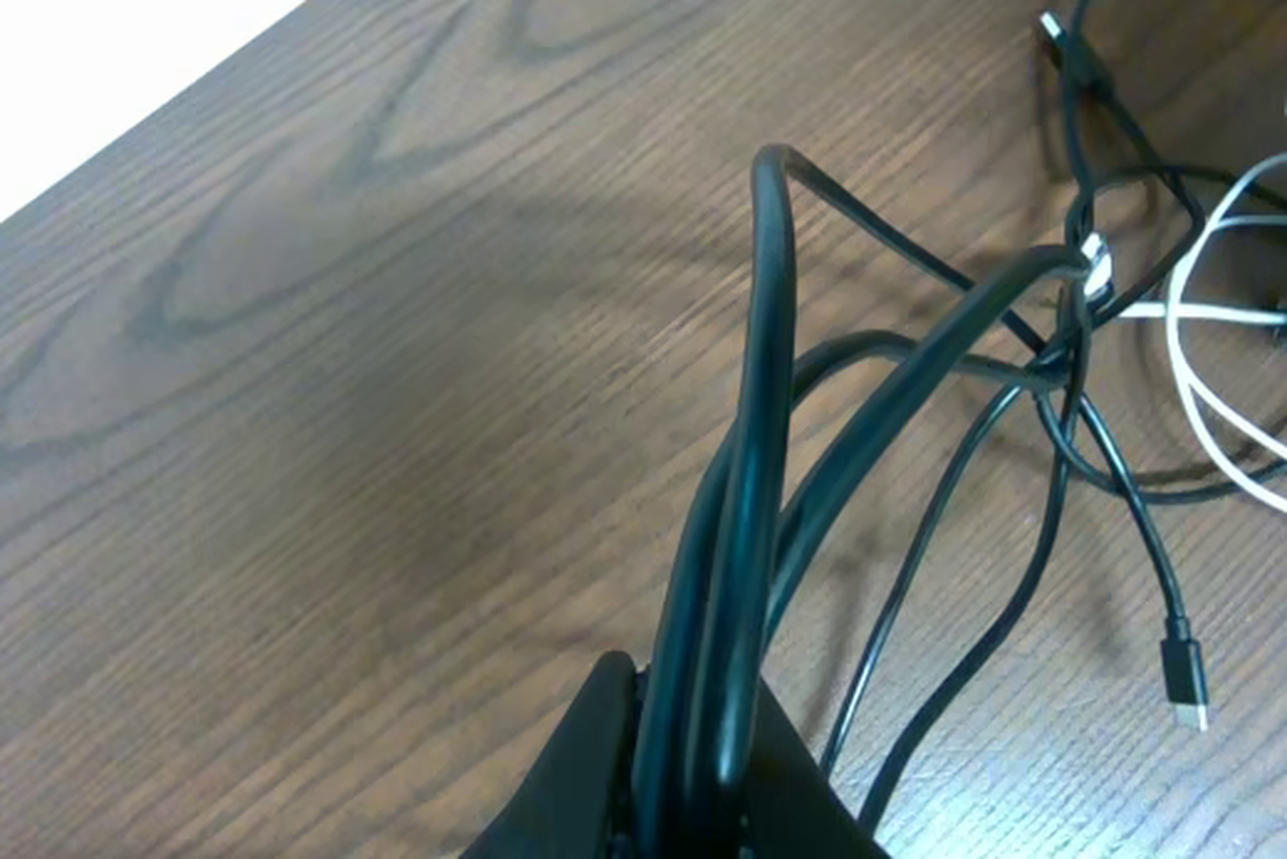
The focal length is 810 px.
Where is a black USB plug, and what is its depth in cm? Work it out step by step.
Location: (1179, 647)
Opposite edges: (1175, 619), (1193, 729)
Apparent span = sqrt((1193 - 1175)^2 + (729 - 619)^2) = 111 px
True span: about 3.5 cm
Distance from the camera = focal length * true span / apparent span = 810 * 3.5 / 111 = 25.5 cm
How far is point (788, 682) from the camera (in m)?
0.27
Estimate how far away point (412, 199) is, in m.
0.35
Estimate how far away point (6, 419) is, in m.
0.33
